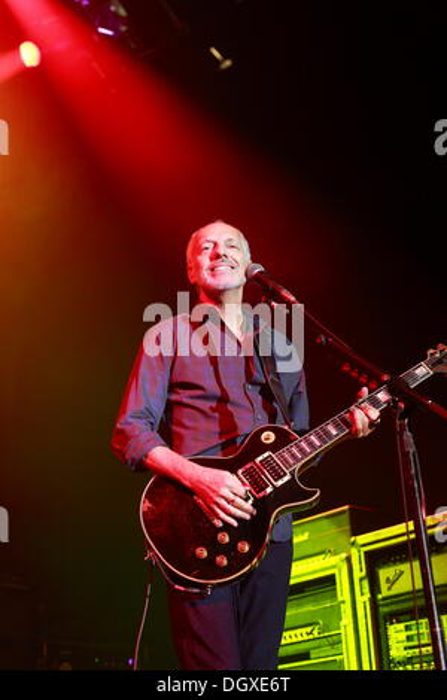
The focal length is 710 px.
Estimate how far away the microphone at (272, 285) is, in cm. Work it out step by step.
Edge pixels: (248, 266), (297, 304)
Real span parallel to the image plane ≈ 24.8 cm
Span in the image = √((297 - 248)² + (304 - 266)²) = 62 px
Distance from the camera = focal length × real span / span in the image = 710 × 24.8 / 62 = 284.0 cm
